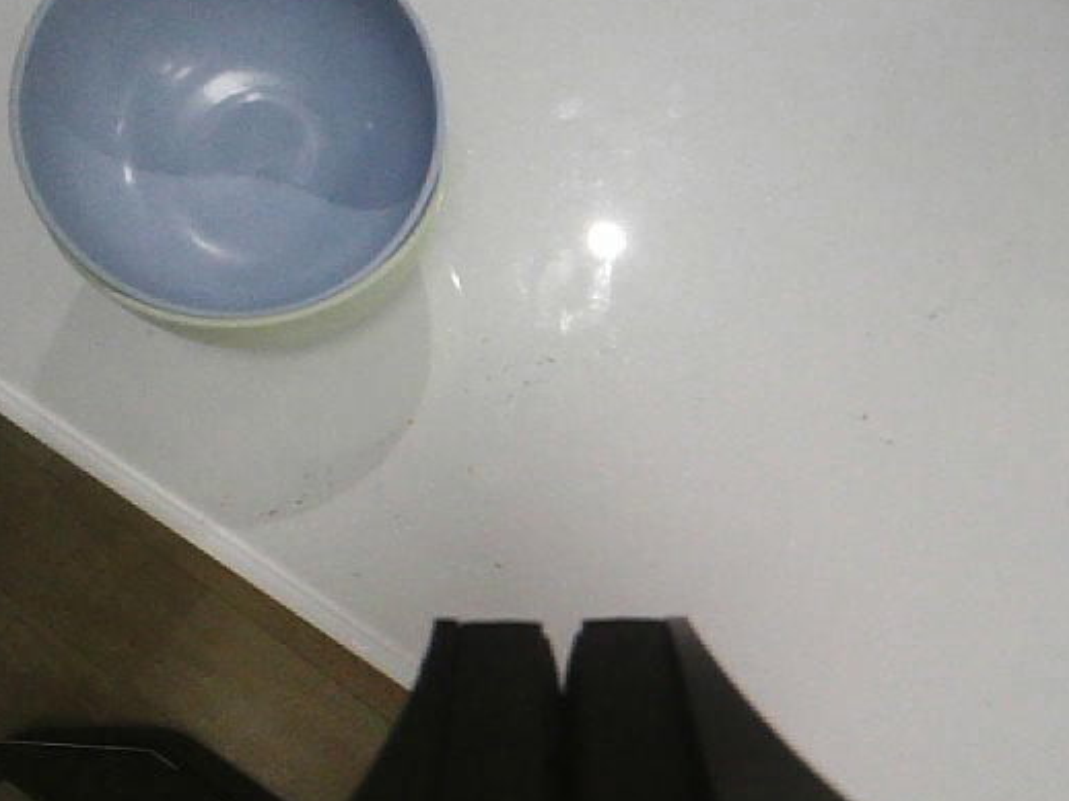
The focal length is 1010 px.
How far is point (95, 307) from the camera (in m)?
0.38
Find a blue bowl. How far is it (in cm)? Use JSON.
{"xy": [227, 112], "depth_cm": 37.8}
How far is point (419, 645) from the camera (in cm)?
33.5
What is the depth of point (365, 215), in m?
0.37
